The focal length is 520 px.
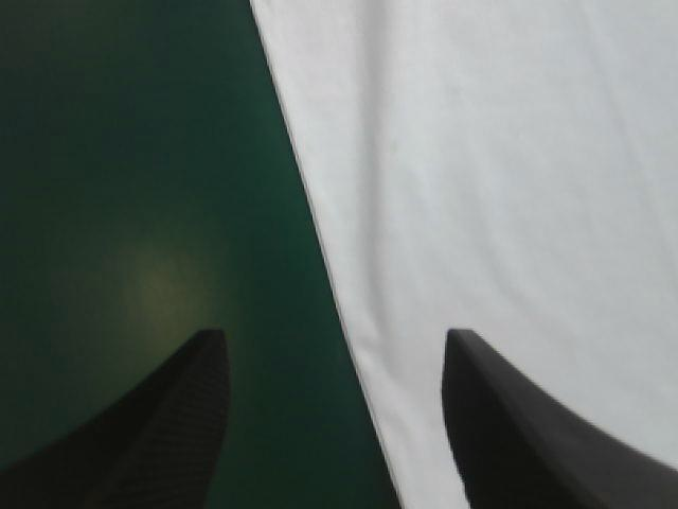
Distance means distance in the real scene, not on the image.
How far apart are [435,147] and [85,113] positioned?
17.4 centimetres

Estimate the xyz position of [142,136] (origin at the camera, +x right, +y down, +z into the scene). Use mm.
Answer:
(-95, -46, 261)

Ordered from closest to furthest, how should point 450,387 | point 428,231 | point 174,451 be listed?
point 174,451 < point 450,387 < point 428,231

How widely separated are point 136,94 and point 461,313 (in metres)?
0.193

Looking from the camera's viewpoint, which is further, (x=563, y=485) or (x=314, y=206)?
(x=314, y=206)

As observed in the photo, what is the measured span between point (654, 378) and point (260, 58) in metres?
0.245

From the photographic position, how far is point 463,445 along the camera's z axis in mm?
105

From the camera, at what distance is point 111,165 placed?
0.860 feet

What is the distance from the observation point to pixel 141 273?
0.264 meters

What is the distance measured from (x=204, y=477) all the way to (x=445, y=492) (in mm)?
197

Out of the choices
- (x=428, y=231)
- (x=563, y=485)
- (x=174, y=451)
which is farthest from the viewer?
(x=428, y=231)

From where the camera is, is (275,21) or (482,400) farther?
(275,21)

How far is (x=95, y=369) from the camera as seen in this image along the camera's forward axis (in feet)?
0.875

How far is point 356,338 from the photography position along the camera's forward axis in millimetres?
261

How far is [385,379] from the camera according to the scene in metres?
0.261

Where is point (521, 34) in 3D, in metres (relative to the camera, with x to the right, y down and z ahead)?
(0.088, -0.092, 0.249)

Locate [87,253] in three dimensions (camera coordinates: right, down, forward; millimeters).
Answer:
(-124, 13, 265)

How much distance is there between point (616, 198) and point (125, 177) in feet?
0.782

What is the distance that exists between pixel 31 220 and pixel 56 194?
18 mm

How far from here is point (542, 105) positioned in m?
0.251

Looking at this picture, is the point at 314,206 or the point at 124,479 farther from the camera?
the point at 314,206

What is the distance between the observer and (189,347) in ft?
0.344

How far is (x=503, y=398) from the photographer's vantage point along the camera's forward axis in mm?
87
